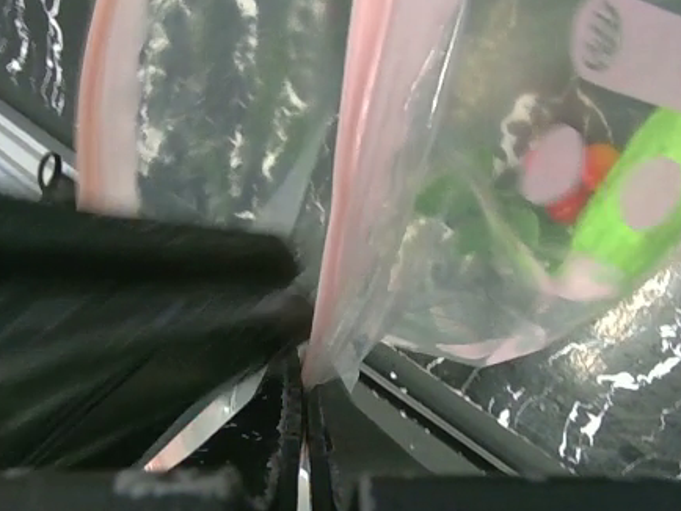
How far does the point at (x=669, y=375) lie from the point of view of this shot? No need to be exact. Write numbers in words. thirty-six centimetres
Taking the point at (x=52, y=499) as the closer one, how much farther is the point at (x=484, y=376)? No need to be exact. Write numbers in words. thirty-nine centimetres
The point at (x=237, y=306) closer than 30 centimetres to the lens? yep
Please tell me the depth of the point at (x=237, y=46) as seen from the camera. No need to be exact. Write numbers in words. forty-five centimetres
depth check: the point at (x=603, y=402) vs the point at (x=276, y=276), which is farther the point at (x=603, y=402)
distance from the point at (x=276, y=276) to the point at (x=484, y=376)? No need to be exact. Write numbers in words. thirty-three centimetres
